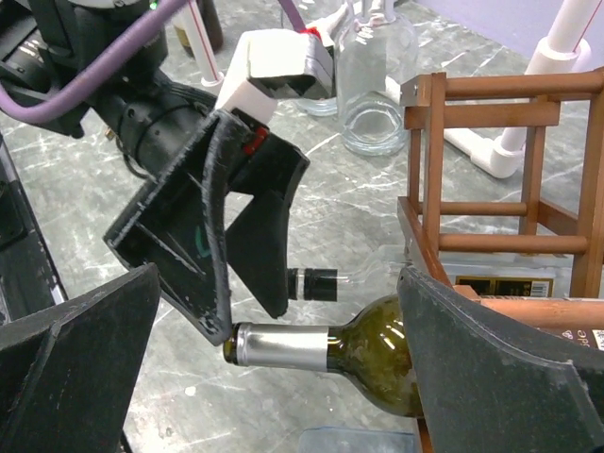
The surface at (15, 27) is how far from the camera? -> Approx. 266 mm.
How far is the surface at (439, 154) from me, looking through this camera? -> Approx. 271 mm.
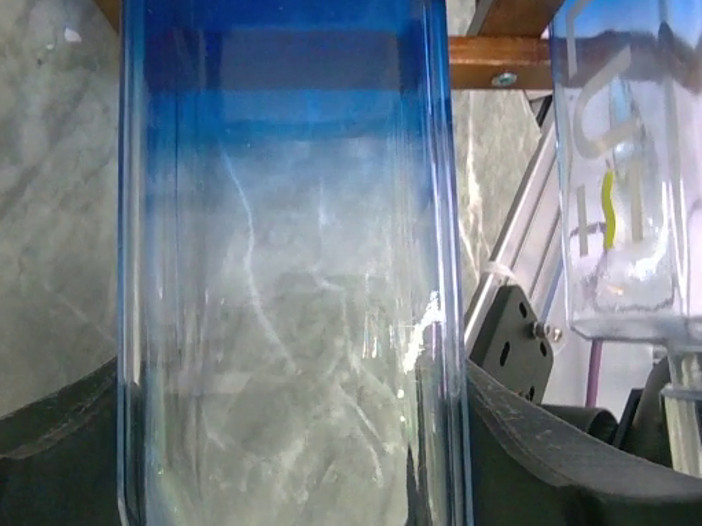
The surface at (258, 194) is how far from the camera? -> Approx. 107 mm.
How far is the surface at (80, 179) from me, looking through this camera? -> Approx. 167 mm.
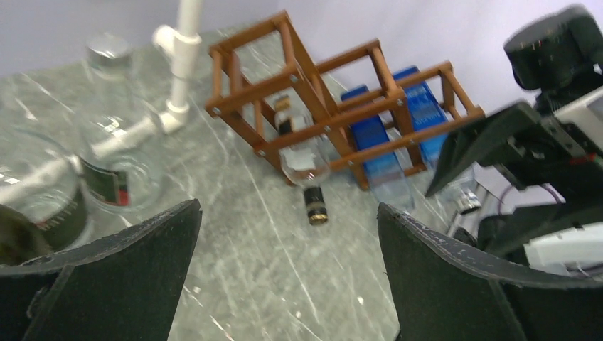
The surface at (324, 88) is how far from the camera? -> Approx. 521 mm.
How far is the surface at (375, 217) from me, looking through this camera? -> Approx. 583 mm.
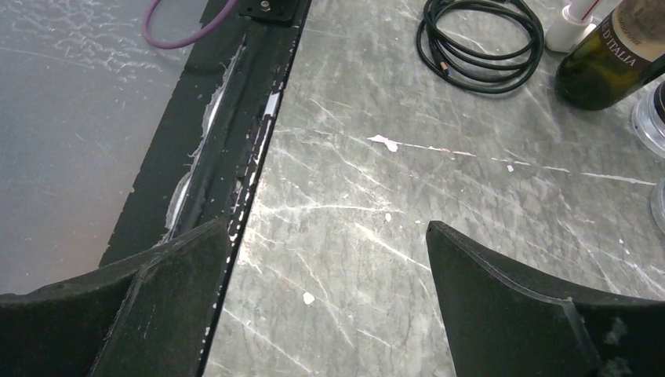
The surface at (571, 162) is how far from the camera? -> Approx. 361 mm.
How far is the surface at (501, 93) from me, looking through this camera? -> Approx. 394 mm.
